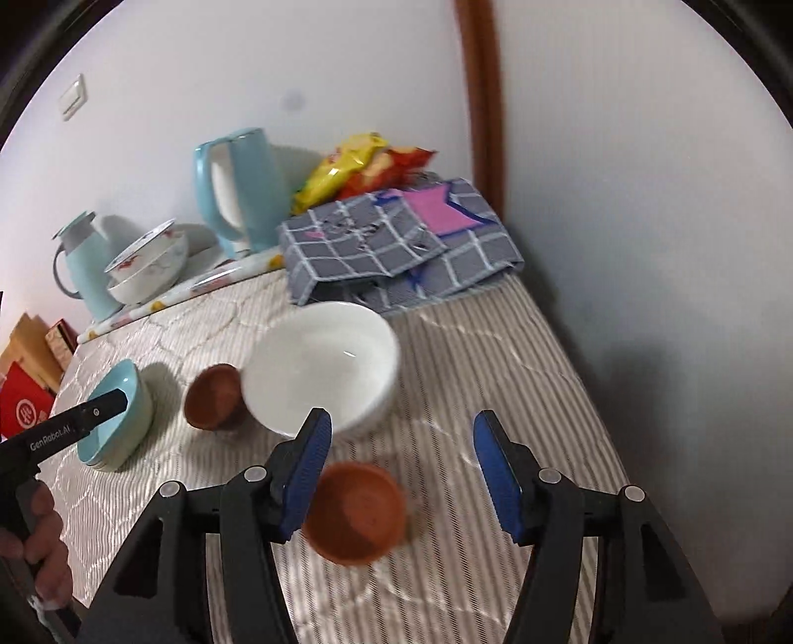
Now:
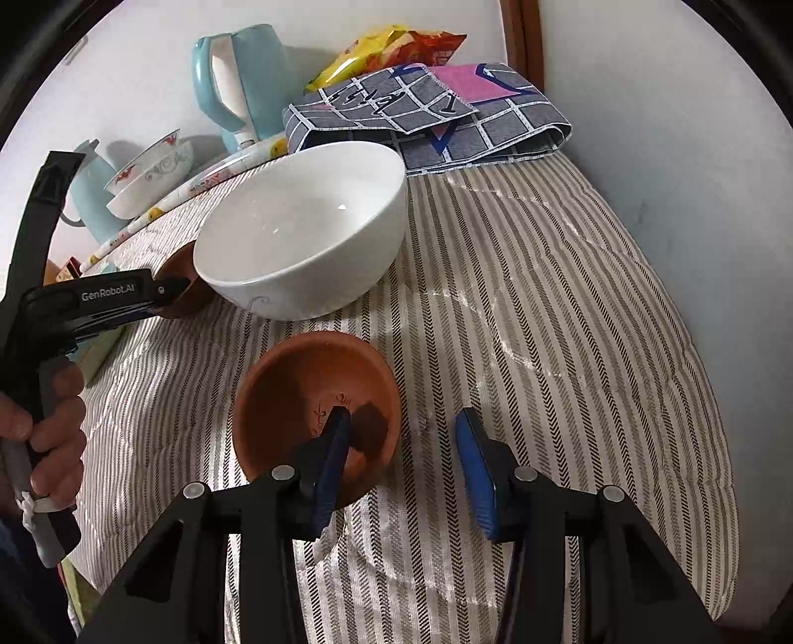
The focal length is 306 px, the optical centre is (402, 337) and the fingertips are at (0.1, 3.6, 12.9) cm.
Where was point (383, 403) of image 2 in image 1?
[392, 504]
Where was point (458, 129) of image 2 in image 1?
[429, 263]
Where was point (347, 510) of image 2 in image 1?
[374, 563]
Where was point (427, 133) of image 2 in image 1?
[405, 271]
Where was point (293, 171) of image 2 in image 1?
[306, 324]
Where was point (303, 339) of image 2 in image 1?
[334, 468]
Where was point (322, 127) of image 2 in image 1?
[323, 276]
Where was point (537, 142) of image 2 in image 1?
[493, 277]
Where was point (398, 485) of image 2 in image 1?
[405, 548]
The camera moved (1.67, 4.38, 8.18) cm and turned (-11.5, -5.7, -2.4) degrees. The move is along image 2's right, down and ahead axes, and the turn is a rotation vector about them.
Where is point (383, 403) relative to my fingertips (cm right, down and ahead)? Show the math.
In image 1: (392, 504)
Lens distortion: large, but it has little effect on this depth
Without the rotation = (392, 504) rotated by (11.5, 5.7, 2.4) degrees = (417, 431)
Disparity in x = 417 - 383 = 34 px
Pixels from centre = 417 - 402 = 15 px
Depth = (focal length * move right - pixels from centre * move ahead) / disparity = (306 * 1.67 - 15 * 8.18) / 34 = (511.02 - 122.7) / 34 = 388.32 / 34 = 11.4 cm
Right of the camera = (x - centre x) * depth / focal length = (383 - 402) * 11.4 / 306 = -0.7 cm
Down from the camera = (y - centre y) * depth / focal length = (403 - 337) * 11.4 / 306 = 2.5 cm
Offset = (right, down, depth) - fingertips = (-0.7, 2.5, 11.4) - (0.1, 3.6, 12.9) = (-0.8, -1.1, -1.5) cm
Is that point where the fingertips would close? maybe
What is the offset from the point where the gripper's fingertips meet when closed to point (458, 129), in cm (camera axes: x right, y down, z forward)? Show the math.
In image 1: (429, 263)
Lens distortion: too large to triangulate
Estimated depth ~ 22.7 cm
Right of the camera ~ 5.1 cm
Down from the camera ~ -18.9 cm
Offset = (right, down, depth) - fingertips = (5.1, -18.9, 22.7) - (0.1, 3.6, 12.9) = (5.0, -22.5, 9.8) cm
Is that point where the fingertips would close? no
